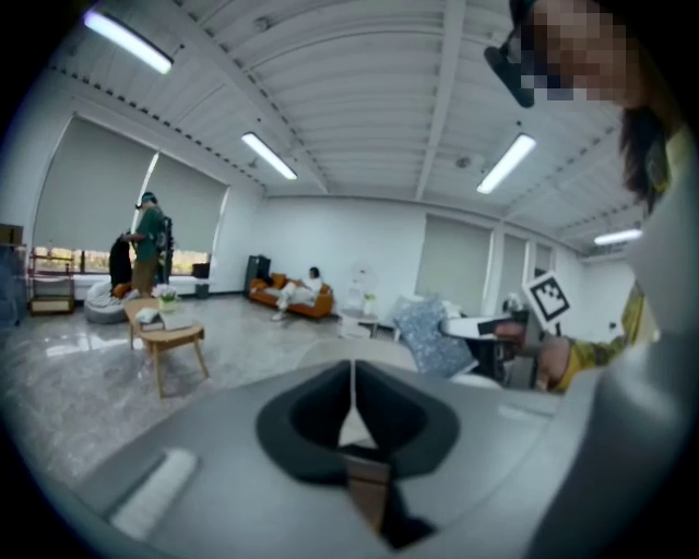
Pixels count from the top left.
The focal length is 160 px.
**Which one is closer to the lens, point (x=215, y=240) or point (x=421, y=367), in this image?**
point (x=421, y=367)

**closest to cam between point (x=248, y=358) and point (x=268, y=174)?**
point (x=248, y=358)

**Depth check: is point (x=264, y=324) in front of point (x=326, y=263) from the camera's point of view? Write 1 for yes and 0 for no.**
1

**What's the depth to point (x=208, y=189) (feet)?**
approximately 7.8 feet

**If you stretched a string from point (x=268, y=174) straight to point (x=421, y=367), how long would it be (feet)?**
approximately 13.5 feet

